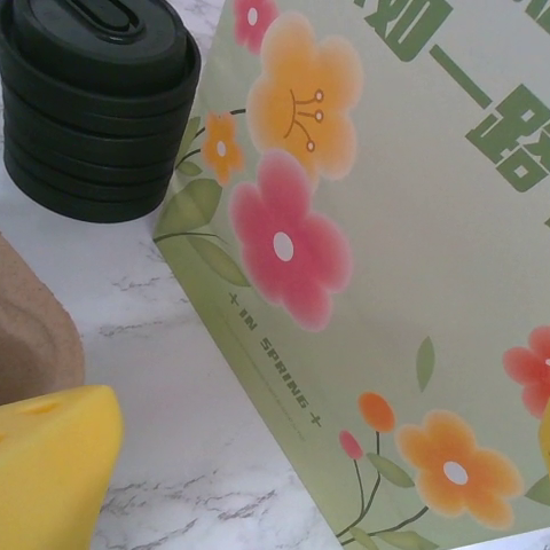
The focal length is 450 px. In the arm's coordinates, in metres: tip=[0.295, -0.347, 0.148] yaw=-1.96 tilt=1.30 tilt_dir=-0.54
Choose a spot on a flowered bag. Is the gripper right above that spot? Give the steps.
Flowered bag: pixel (426, 228)
Going straight down, the gripper lands at: (170, 538)
Offset right in the picture ≈ 0.023 m
Offset up in the picture ≈ 0.057 m
Picture right, in the arm's axes = (cos(yaw), sin(yaw)) = (cos(-1.96), sin(-1.96)) = (-0.379, -0.925)
Picture up, in the arm's axes = (-sin(yaw), cos(yaw)) = (0.925, -0.379)
Move = offset right × picture right + offset up × picture up = 0.023 × (-0.379, -0.925) + 0.057 × (0.925, -0.379) = (0.044, -0.043) m
Target = tip + move = (0.295, -0.347) + (0.044, -0.043) = (0.339, -0.390) m
Distance to move = √(0.044² + (-0.043)²) = 0.062 m
Lined up (within 0.02 m)? 0.062 ≥ 0.02, so no
